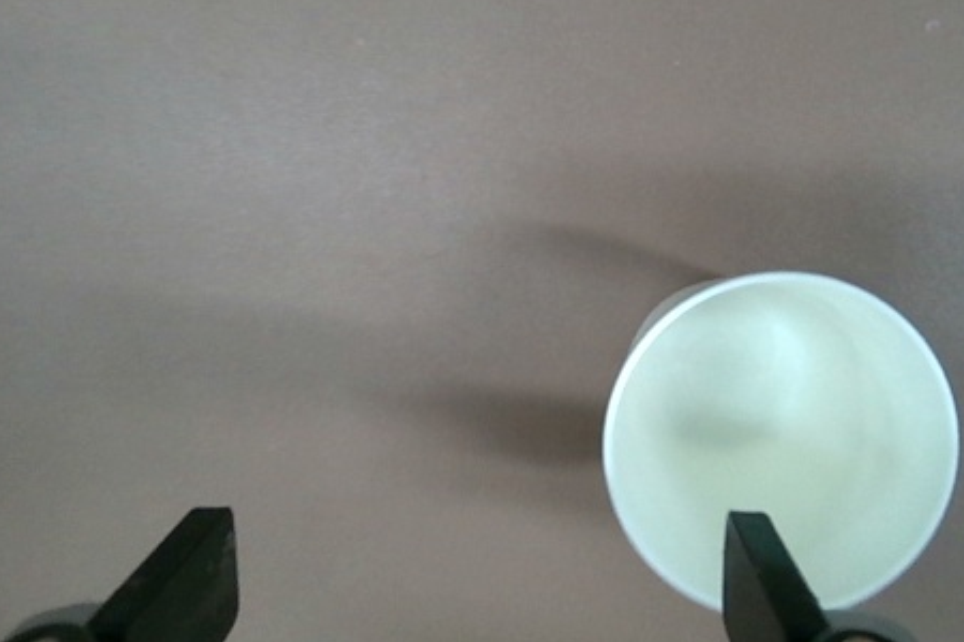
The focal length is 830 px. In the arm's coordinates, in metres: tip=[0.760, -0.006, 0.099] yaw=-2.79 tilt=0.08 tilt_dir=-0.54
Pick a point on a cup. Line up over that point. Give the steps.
Cup: pixel (785, 394)
Going straight down, the gripper lands at: (517, 427)
Error right in the image ≈ 0.083 m
Error up in the image ≈ 0.013 m
Image right, in the arm's axes = (cos(yaw), sin(yaw)) = (cos(-2.79), sin(-2.79)) = (-0.939, -0.344)
Image up, in the arm's axes = (-sin(yaw), cos(yaw)) = (0.344, -0.939)
Move = error right × image right + error up × image up = 0.083 × (-0.939, -0.344) + 0.013 × (0.344, -0.939) = (-0.073, -0.041) m
New position = tip + move = (0.760, -0.006) + (-0.073, -0.041) = (0.687, -0.047) m
Length of the move = √((-0.073)² + (-0.041)²) = 0.084 m
Lined up before the move (within 0.02 m)? 0.084 ≥ 0.02, so no
